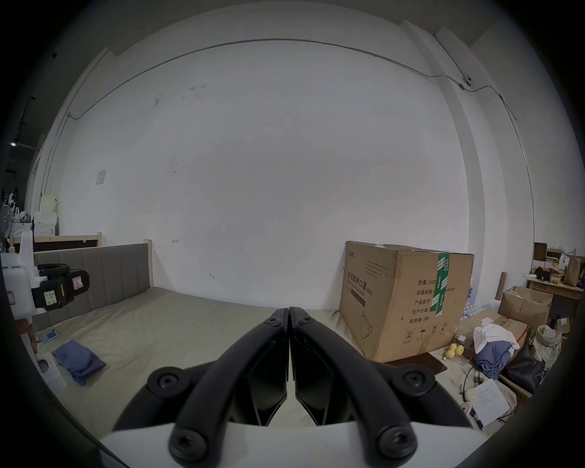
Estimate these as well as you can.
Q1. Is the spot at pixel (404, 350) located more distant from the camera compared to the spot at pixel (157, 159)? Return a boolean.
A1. False

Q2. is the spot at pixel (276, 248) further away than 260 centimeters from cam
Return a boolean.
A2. False

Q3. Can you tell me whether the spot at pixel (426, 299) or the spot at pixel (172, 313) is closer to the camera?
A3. The spot at pixel (426, 299).

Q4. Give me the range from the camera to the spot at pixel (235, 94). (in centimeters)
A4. 111.6 centimeters.

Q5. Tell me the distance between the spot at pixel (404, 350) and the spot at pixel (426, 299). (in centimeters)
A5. 24.6 centimeters.

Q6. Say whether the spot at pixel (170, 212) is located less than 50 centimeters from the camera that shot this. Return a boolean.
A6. False

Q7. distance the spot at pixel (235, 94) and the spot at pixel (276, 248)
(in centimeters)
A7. 134.5 centimeters.

